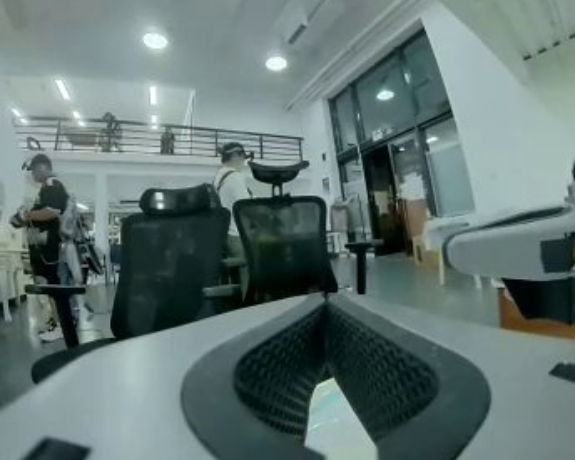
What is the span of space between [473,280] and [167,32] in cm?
731.4

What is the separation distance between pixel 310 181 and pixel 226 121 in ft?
9.317

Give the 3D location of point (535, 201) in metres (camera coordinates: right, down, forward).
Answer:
(3.308, -0.229, 2.445)

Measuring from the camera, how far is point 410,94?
13.654ft

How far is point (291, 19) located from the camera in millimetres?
3930

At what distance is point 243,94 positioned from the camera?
6623 millimetres

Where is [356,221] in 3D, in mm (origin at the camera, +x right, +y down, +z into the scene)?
(1641, -172, 5867)

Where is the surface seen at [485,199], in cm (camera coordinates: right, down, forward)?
(294.6, -34.4, 308.6)

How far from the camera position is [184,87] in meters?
6.019

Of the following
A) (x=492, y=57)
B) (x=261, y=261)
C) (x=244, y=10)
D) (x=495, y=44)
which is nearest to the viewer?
(x=261, y=261)

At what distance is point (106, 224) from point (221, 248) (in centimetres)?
499.0

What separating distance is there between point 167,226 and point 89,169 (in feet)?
16.459

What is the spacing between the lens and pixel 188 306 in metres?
1.028

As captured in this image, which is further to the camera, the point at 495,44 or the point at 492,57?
the point at 492,57

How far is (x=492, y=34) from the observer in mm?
1442

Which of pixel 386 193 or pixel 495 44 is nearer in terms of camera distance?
pixel 495 44

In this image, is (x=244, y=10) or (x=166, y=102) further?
(x=166, y=102)

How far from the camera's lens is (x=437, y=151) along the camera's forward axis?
3.993 m

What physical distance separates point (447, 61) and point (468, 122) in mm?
1179

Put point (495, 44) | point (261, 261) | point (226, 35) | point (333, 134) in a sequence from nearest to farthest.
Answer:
point (261, 261) → point (495, 44) → point (226, 35) → point (333, 134)

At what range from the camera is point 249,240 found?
4.319ft

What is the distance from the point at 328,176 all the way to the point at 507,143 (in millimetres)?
4274

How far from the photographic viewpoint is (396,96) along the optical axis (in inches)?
176.99
